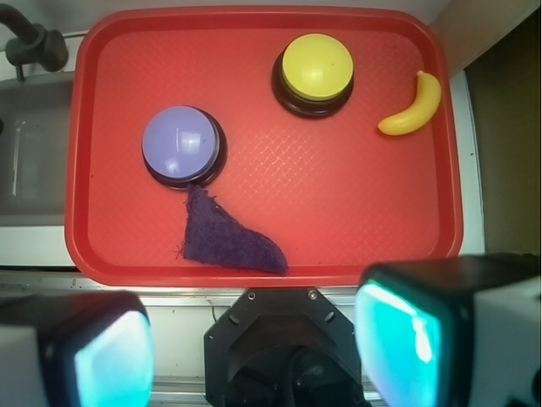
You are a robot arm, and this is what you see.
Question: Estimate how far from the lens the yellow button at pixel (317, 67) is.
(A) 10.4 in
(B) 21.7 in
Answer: A

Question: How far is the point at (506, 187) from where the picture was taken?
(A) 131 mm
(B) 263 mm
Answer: B

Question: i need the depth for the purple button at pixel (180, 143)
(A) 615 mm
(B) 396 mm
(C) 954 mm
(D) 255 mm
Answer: D

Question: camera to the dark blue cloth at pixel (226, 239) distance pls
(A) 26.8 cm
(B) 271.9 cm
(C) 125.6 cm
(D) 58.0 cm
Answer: A

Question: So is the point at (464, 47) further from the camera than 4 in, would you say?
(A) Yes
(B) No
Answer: A

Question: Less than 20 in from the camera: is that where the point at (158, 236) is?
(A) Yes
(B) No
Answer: A

